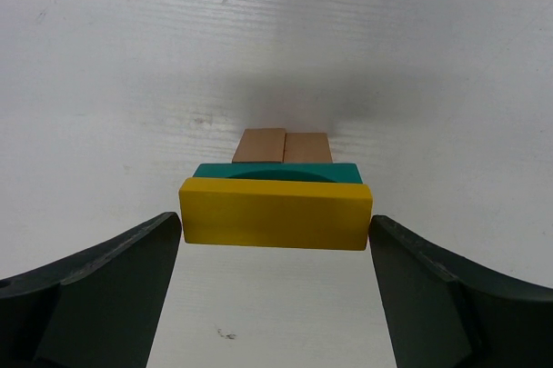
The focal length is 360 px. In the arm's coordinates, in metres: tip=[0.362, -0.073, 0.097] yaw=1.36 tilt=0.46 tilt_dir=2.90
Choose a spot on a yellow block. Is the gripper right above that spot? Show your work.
Yellow block: at (225, 211)
Going straight down, the gripper lands at: (274, 221)
Offset right in the image ≈ -0.018 m
Offset up in the image ≈ 0.009 m
Image right, in the arm's axes = (cos(yaw), sin(yaw)) = (cos(1.36), sin(1.36)) = (0.209, 0.978)
Image up, in the arm's axes = (-sin(yaw), cos(yaw)) = (-0.978, 0.209)
Move = offset right × image right + offset up × image up = -0.018 × (0.209, 0.978) + 0.009 × (-0.978, 0.209) = (-0.013, -0.016) m
Goal = tip + move = (0.362, -0.073) + (-0.013, -0.016) = (0.349, -0.089) m
Length of the move = √((-0.013)² + (-0.016)²) = 0.021 m
Lined up (within 0.02 m)? 0.021 ≥ 0.02, so no
